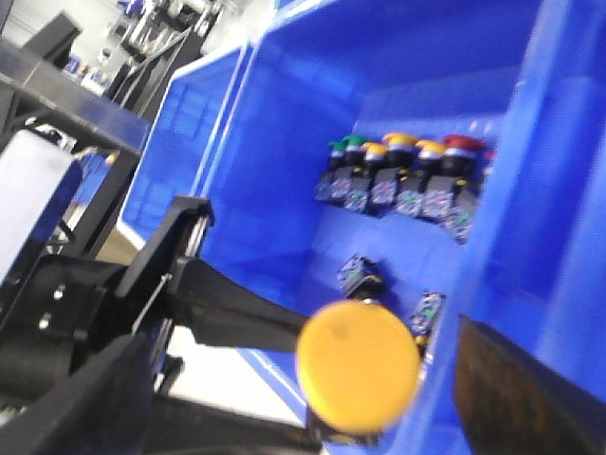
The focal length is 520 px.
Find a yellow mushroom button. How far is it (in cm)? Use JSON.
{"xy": [356, 351], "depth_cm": 15.3}
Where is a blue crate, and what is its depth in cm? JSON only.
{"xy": [427, 50], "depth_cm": 48.9}
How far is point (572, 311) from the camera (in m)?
0.197
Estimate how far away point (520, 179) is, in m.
0.233
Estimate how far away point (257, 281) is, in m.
0.631
